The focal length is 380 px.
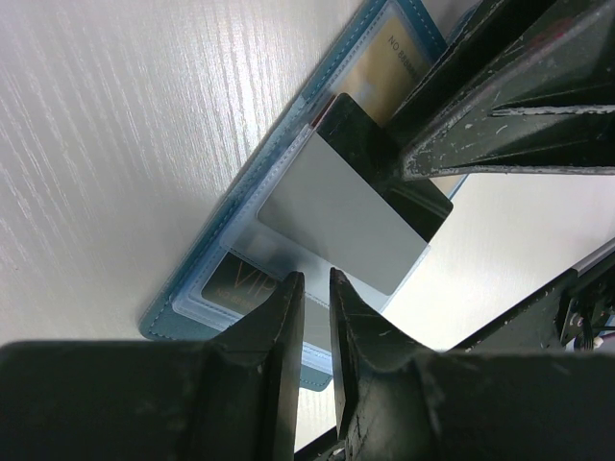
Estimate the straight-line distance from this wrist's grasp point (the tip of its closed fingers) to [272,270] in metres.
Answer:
0.018

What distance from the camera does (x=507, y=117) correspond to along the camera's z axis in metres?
0.124

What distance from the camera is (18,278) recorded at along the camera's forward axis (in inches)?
4.17

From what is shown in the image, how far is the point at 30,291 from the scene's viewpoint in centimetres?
10.9

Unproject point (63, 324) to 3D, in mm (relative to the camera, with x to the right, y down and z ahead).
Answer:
(-78, 29, 117)

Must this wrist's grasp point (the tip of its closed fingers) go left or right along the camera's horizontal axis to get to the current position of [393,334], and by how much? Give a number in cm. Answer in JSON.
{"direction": "right", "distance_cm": 1.7}

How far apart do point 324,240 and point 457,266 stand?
4.57 inches

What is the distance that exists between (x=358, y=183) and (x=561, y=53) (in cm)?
7.5

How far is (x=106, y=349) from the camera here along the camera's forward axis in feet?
0.113

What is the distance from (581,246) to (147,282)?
1.166 ft

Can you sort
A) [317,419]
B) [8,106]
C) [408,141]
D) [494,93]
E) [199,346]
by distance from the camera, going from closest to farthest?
1. [199,346]
2. [8,106]
3. [494,93]
4. [408,141]
5. [317,419]

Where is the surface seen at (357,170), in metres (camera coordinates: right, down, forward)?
(0.018, -0.024, 0.146)

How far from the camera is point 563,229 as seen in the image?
0.964 feet

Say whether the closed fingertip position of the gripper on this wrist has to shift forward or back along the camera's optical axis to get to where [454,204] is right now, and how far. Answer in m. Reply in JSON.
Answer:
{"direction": "forward", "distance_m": 0.053}

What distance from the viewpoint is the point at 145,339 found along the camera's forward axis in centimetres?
13.3

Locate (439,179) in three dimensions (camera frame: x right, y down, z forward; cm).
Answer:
(6.1, -2.5, 18.0)

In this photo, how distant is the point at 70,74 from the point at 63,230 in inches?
1.70

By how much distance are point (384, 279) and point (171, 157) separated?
109 millimetres

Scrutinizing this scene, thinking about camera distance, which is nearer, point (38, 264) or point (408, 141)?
point (38, 264)

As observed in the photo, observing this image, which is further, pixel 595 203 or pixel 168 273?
pixel 595 203

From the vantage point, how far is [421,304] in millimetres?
223

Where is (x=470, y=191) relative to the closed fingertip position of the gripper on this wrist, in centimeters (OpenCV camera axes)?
(8.6, -4.1, 5.7)

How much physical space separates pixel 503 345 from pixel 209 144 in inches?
11.52

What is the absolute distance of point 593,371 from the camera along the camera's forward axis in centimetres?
3.2

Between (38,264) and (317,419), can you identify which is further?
(317,419)

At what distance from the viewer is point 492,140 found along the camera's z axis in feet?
0.428

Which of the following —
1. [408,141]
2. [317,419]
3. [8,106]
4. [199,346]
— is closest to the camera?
[199,346]
